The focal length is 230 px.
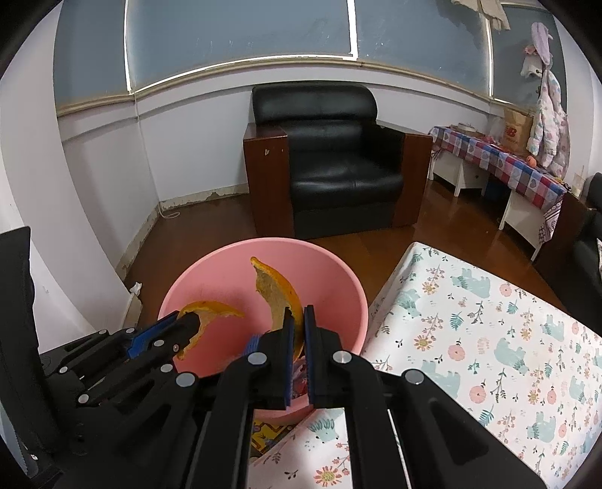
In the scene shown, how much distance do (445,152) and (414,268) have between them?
1.876 m

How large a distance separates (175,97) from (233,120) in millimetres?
456

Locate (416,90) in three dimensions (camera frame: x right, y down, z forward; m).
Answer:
(0.914, -1.293, 1.291)

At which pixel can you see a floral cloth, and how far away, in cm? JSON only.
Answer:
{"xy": [489, 338], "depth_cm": 19.8}

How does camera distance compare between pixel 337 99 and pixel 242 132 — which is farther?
pixel 242 132

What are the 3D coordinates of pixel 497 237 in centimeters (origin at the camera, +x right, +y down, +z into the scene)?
(131.7, -11.8, 112.3)

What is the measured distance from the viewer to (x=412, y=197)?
108.5 cm

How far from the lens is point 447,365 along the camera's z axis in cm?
18.8

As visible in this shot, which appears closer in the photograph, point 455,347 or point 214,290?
point 455,347

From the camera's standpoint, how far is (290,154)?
1.224 m

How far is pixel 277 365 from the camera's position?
0.077m

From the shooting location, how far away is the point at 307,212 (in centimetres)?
105.0

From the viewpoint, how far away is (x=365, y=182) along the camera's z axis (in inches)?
38.93

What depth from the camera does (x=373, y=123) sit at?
45.09 inches

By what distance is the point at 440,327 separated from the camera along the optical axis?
22.4cm

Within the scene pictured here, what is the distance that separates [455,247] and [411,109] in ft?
3.874

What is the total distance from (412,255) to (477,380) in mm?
200

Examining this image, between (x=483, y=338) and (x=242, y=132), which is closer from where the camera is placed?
(x=483, y=338)
